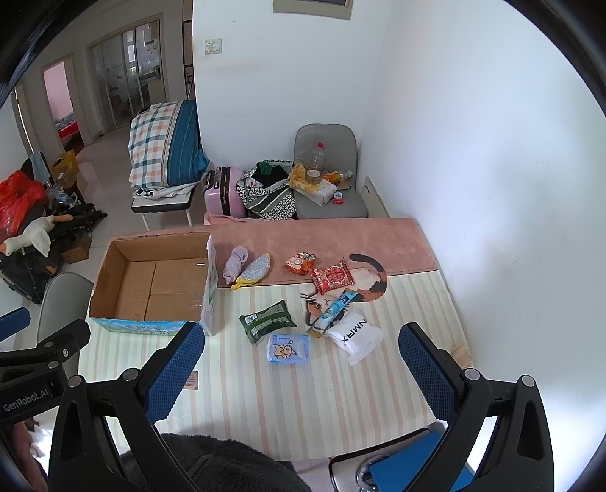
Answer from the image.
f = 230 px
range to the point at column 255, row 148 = 126.2 cm
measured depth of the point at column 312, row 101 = 103.6 cm
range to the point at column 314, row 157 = 124.2 cm
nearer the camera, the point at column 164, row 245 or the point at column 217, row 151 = the point at column 164, row 245
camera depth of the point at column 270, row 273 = 67.4 cm
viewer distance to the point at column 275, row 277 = 66.7 cm
